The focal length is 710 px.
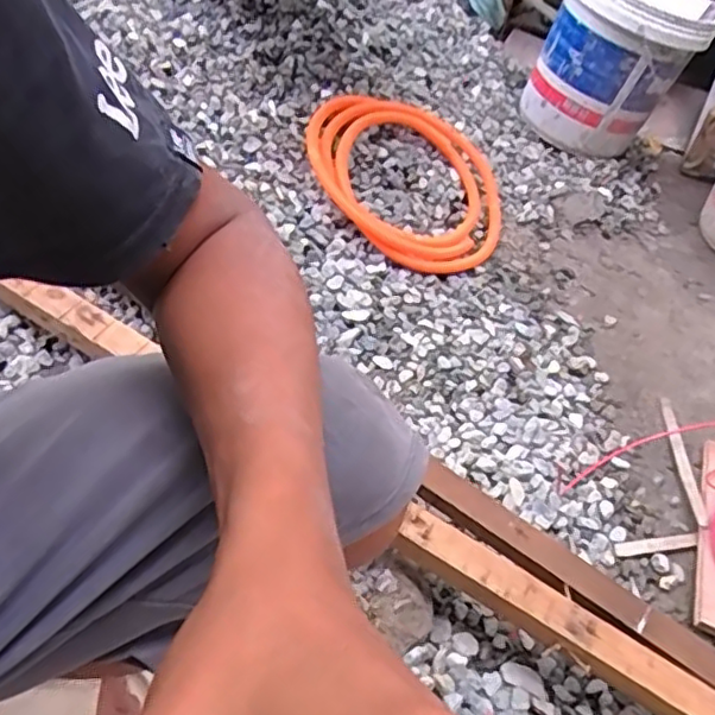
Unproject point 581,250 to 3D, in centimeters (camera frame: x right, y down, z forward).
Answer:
(43.6, -20.9, 138.5)

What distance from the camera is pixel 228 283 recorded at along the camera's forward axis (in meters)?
0.318

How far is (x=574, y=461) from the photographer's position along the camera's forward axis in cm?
100.8

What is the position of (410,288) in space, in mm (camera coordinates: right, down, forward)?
(89, -117, 1196)

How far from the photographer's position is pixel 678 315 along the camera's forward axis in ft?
4.258

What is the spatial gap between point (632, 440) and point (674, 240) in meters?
0.567

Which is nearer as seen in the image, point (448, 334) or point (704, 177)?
point (448, 334)

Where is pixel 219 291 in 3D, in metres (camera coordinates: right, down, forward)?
(-0.062, -0.029, 0.317)

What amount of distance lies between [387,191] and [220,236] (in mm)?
1005

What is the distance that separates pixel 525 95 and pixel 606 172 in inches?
9.58

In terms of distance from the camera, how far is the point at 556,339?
120.4 cm

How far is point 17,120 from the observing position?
25.2cm

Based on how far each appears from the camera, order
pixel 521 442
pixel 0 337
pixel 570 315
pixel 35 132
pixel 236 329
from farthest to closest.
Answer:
pixel 570 315
pixel 521 442
pixel 0 337
pixel 236 329
pixel 35 132

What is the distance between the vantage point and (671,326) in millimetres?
1276

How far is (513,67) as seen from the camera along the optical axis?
5.539 ft

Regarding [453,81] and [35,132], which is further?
[453,81]

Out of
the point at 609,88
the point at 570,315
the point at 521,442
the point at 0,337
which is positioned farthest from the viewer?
the point at 609,88

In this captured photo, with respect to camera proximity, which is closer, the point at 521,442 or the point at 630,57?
the point at 521,442

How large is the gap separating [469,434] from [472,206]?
21.49 inches

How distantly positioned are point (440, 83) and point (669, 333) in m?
0.716

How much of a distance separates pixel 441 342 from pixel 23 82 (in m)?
0.922

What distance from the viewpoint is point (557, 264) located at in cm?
135.2

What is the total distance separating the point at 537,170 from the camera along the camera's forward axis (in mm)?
1488
